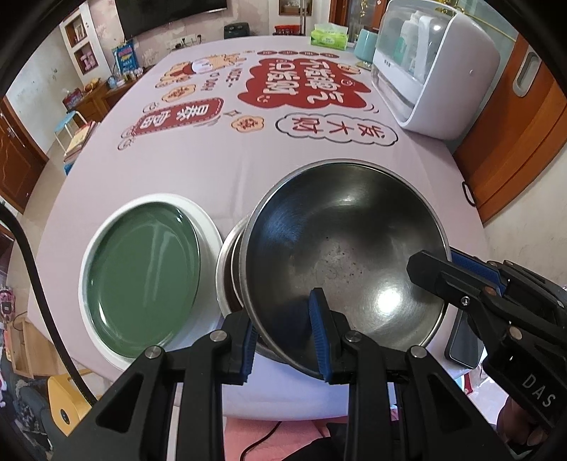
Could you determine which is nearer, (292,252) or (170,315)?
(292,252)

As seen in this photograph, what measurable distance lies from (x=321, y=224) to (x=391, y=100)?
41.6cm

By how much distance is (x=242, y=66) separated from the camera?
45.4 centimetres

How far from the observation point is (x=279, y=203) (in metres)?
0.108

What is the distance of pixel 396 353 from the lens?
0.228 feet

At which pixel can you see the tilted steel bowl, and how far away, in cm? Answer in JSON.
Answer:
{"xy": [347, 248], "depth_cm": 12.9}

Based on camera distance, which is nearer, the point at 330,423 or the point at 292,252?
the point at 292,252

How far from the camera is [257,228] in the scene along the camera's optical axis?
10.1 cm

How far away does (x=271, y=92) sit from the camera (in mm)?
381

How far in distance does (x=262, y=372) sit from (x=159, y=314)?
116 mm

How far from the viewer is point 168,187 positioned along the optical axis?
27.9 centimetres

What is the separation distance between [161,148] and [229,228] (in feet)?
0.719

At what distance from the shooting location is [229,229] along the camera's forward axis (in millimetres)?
253

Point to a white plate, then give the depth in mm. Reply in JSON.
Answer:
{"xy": [209, 227], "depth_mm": 232}

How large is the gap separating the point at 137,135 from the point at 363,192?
45.2 centimetres

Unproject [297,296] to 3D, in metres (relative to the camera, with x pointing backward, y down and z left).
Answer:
(-0.116, 0.030, -0.008)

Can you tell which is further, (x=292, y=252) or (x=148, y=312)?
(x=148, y=312)

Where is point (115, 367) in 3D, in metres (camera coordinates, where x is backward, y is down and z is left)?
(-0.175, 0.157, 0.207)

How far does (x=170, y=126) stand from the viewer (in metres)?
0.341
